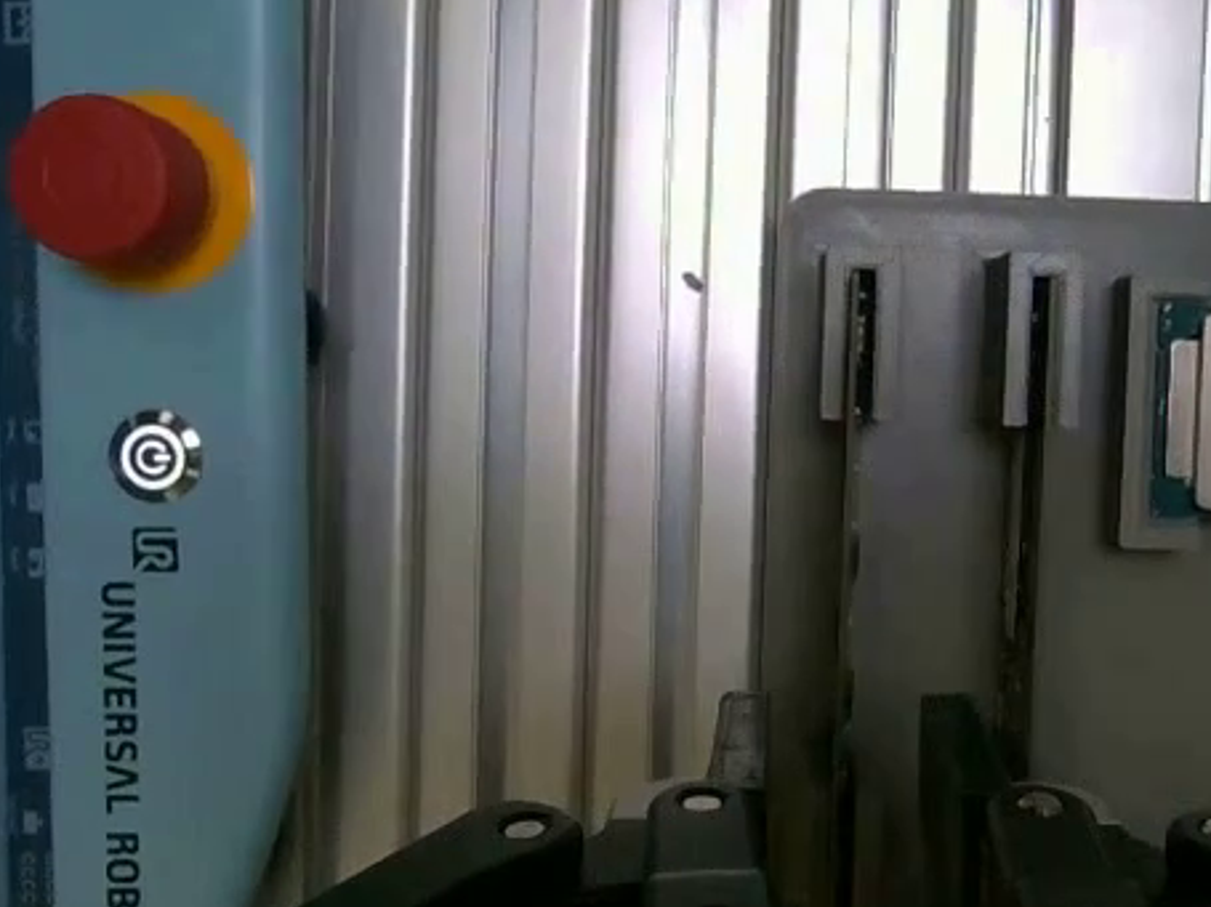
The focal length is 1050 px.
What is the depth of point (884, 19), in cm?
23.8
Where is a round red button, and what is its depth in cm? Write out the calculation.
Pixel: (107, 179)
Opposite edges: (76, 258), (142, 110)
Size in pixels = √((142 − 76)² + (258 − 110)²) = 162 px
Actual size ≈ 2.8 cm
Depth = focal length × actual size / size in pixels = 1050 × 2.8 / 162 = 18.1 cm
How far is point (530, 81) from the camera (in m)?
0.238
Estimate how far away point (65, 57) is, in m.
0.193
